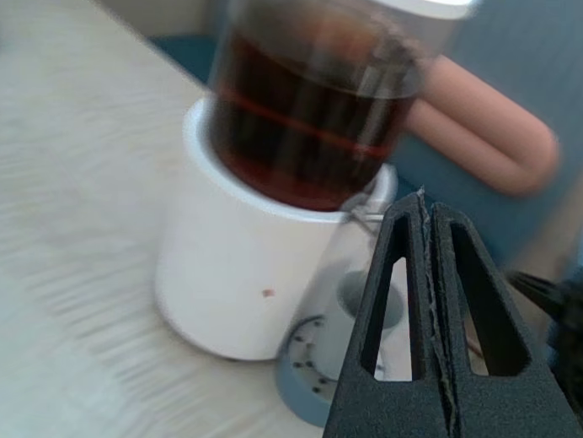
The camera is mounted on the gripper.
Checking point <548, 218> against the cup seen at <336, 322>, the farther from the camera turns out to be point <548, 218>.
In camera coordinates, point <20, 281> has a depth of 65.7 cm.
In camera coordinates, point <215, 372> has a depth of 63.0 cm.
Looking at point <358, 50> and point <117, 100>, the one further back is point <117, 100>.
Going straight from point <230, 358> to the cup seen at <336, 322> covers 16.6 cm.
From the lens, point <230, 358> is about 64.7 cm away.
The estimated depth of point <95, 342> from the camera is 62.2 cm.
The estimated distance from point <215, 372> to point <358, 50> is 39.2 cm.
